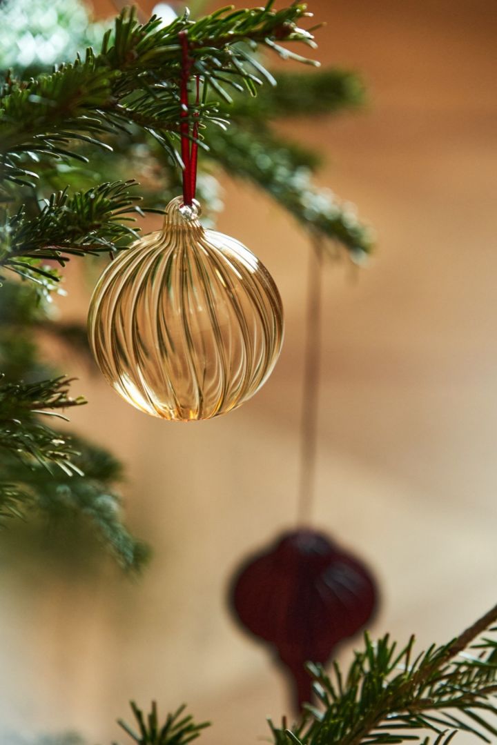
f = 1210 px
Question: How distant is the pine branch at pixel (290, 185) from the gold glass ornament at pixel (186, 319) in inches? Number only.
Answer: 8

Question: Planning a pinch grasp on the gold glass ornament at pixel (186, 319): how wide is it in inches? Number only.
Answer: 3

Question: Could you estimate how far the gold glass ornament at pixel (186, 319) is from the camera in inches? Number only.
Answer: 18

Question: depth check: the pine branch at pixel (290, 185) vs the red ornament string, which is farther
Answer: pine branch

